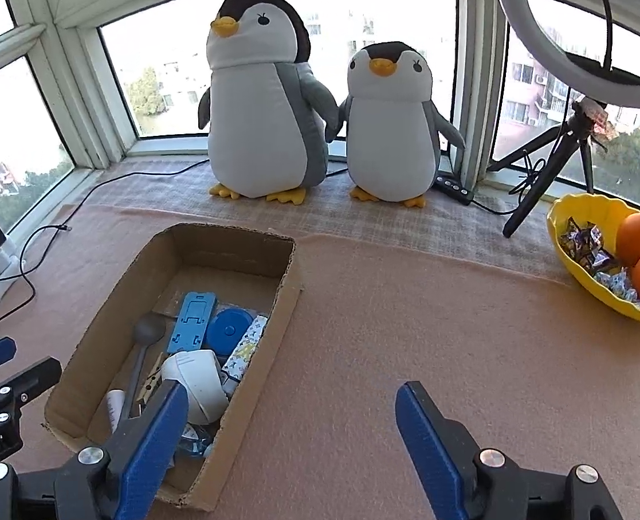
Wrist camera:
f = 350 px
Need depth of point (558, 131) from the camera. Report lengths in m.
0.346
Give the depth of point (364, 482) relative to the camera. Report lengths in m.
0.238
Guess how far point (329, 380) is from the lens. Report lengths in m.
0.305
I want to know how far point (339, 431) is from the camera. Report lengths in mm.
270
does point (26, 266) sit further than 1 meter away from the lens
No.
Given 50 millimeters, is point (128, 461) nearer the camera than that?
No.
